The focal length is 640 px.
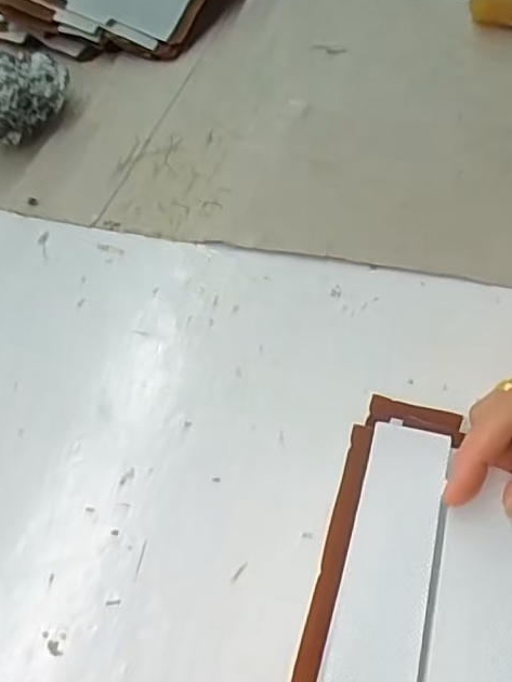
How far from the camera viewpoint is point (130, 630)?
24.5 centimetres

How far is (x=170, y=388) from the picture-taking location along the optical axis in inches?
12.22

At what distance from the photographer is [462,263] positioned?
34.9 cm

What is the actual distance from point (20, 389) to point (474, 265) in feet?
0.81

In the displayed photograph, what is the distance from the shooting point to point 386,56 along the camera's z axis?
487mm

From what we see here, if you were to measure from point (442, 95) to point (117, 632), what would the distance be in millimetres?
402

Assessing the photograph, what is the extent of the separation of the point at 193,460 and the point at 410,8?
1.462 feet

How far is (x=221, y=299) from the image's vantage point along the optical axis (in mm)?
344

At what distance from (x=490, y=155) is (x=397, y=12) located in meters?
0.20

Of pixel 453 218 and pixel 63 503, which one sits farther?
pixel 453 218

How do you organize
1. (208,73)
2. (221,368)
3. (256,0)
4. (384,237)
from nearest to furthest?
(221,368), (384,237), (208,73), (256,0)

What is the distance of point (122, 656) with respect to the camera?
23.9 centimetres

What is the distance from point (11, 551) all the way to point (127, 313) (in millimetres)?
130

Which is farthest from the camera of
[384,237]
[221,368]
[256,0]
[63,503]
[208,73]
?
[256,0]

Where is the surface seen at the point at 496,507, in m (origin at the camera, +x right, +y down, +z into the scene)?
(0.095, 0.066, 0.248)

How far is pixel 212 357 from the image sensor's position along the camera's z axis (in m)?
0.32

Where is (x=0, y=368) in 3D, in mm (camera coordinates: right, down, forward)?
(-126, 14, 324)

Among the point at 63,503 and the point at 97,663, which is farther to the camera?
the point at 63,503

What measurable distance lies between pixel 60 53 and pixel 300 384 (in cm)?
34.6

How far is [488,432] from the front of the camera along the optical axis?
236 millimetres

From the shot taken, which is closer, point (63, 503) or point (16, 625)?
point (16, 625)

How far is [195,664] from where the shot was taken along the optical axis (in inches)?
9.30

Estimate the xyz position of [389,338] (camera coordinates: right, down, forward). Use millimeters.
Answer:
(68, -1, 323)
